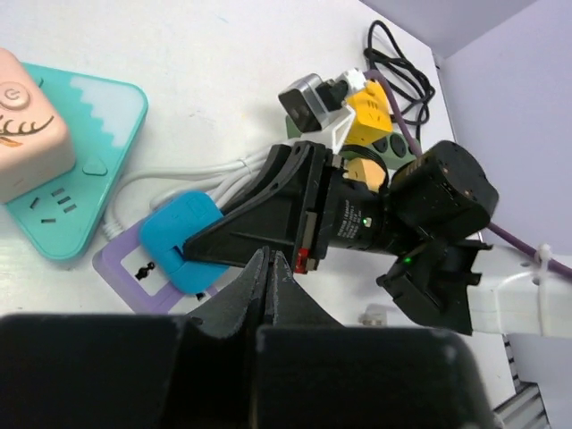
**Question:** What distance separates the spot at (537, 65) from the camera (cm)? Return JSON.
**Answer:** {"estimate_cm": 65.7}

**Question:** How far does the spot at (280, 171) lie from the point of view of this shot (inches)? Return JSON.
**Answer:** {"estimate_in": 11.6}

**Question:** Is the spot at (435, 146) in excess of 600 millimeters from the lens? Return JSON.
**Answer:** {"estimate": false}

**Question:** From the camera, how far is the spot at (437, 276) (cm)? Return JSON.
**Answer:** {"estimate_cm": 29.3}

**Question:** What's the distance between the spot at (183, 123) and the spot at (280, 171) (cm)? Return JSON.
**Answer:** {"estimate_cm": 11.1}

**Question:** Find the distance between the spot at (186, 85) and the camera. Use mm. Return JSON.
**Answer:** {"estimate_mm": 343}

